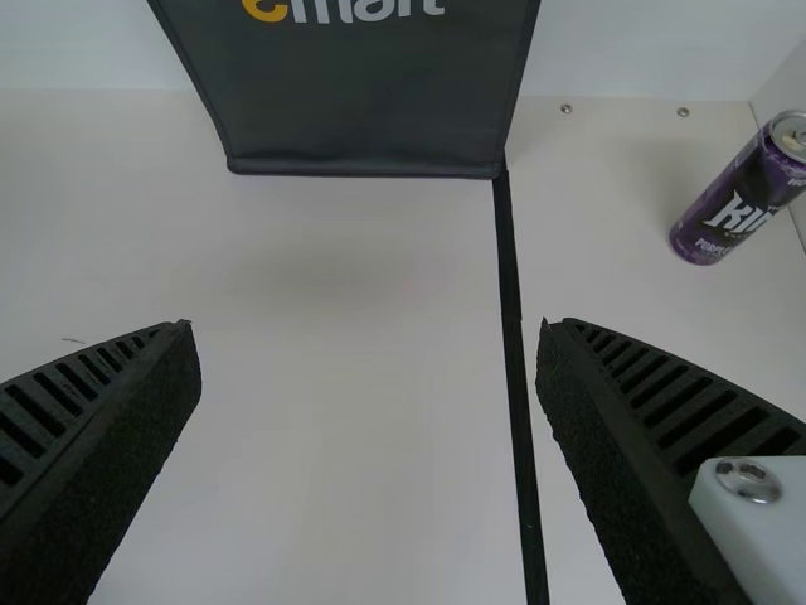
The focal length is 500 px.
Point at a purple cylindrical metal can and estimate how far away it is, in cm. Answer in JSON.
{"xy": [765, 177], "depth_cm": 38.9}
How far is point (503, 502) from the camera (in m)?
0.40
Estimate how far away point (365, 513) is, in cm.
39.7
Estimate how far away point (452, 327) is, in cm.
46.7
